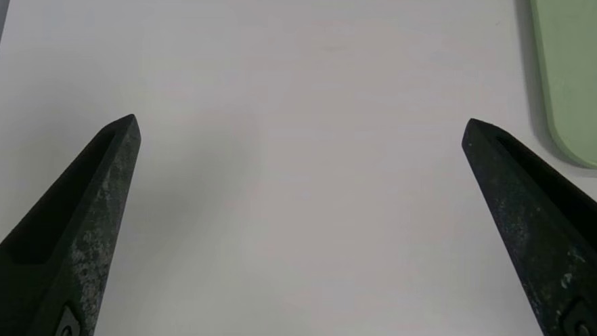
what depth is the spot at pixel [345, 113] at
About 32.3 centimeters.
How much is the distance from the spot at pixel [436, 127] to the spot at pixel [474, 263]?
~9.6 centimeters
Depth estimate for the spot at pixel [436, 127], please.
It's about 32.1 centimeters away.
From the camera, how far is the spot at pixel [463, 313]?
I'd say 29.3 centimeters.
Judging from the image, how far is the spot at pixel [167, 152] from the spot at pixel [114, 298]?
Roughly 10.7 centimeters in a straight line.
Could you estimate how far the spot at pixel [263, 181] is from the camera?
The depth is 31.1 centimeters.
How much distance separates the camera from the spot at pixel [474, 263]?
Looks like 30.0 centimeters.
